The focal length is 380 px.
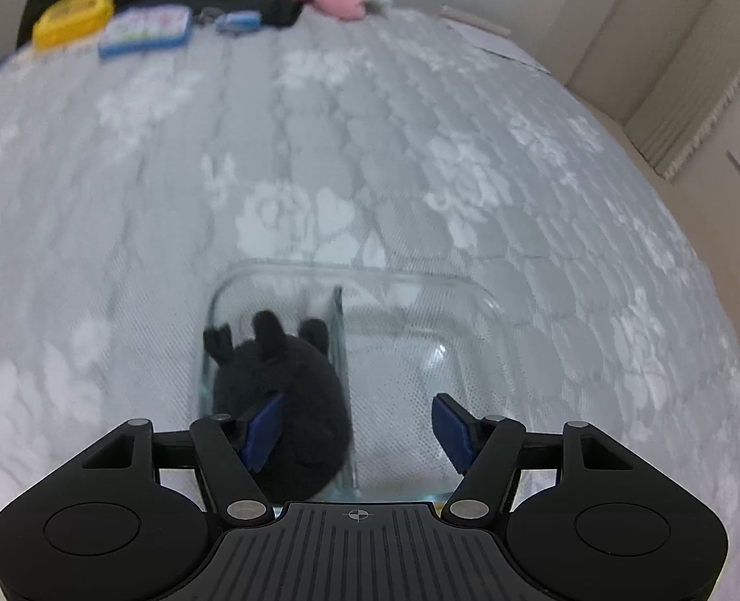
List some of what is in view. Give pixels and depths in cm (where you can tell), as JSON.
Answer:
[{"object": "thin glass divider", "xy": [338, 329]}, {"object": "clear glass container", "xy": [463, 289]}, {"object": "black plush toy", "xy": [281, 379], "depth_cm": 16.6}]

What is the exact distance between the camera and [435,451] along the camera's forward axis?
9.42 inches

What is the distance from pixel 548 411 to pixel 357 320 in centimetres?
17.7

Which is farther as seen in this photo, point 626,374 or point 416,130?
point 416,130

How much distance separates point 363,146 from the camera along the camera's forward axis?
1.300ft

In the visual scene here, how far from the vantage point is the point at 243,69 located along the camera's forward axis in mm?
437

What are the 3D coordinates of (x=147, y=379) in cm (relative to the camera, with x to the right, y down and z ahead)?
(-14.1, 4.9, 20.7)

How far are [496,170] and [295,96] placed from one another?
0.27m

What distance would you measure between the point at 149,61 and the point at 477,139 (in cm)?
49.3

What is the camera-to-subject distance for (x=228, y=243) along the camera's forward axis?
28.0 centimetres

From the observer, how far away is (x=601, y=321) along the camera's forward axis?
14.34 inches

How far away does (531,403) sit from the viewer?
0.923 ft

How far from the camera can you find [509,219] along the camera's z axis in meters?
0.40

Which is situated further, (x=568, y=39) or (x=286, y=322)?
(x=568, y=39)

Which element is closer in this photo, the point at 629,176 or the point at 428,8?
the point at 629,176

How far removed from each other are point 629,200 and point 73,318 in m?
0.82

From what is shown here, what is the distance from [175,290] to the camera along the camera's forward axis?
0.805ft

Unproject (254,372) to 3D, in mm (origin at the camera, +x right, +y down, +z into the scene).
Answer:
(-53, 33, 167)
